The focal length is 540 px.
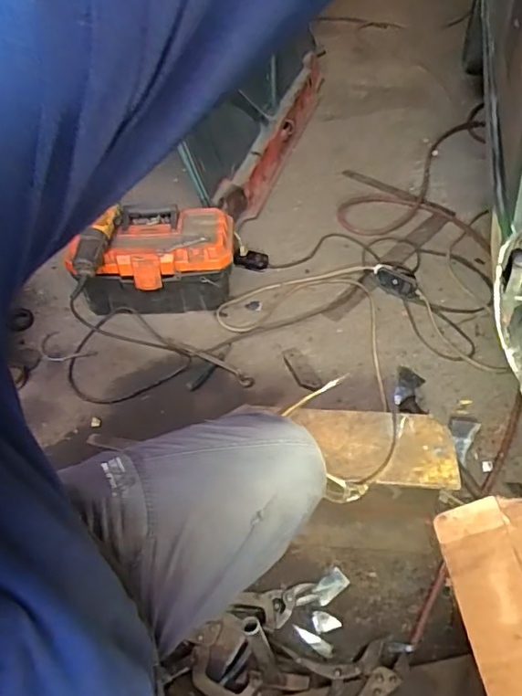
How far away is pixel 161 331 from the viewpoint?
135.9 cm

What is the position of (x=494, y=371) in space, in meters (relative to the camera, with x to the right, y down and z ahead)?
(0.526, 0.053, 1.226)

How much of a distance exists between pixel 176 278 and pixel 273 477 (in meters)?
0.741

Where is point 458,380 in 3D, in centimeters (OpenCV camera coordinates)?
(44.2, 7.3, 121.5)

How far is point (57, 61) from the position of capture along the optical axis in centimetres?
17.0

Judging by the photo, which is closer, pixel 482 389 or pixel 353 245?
pixel 482 389

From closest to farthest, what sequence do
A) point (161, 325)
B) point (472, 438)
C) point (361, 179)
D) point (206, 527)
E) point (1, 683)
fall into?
1. point (1, 683)
2. point (206, 527)
3. point (472, 438)
4. point (161, 325)
5. point (361, 179)

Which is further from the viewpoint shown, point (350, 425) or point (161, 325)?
point (161, 325)

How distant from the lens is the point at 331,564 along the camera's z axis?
0.950 meters

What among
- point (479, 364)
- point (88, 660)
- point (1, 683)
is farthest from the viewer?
point (479, 364)

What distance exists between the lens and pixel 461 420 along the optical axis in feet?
3.614

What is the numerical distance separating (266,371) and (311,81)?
53.60 inches

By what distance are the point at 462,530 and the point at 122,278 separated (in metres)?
1.007

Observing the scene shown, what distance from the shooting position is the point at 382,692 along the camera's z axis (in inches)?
30.55

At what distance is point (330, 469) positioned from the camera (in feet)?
2.612

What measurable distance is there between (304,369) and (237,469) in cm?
61.9

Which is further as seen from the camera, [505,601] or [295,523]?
[295,523]

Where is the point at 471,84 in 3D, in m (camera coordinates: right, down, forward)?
(0.803, -1.005, 2.072)

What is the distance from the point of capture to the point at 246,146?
5.315 feet

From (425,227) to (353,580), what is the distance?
41.48 inches

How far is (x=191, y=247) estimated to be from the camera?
122.9 centimetres

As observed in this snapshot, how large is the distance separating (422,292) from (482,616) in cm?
113.1

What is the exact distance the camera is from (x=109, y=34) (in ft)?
0.548
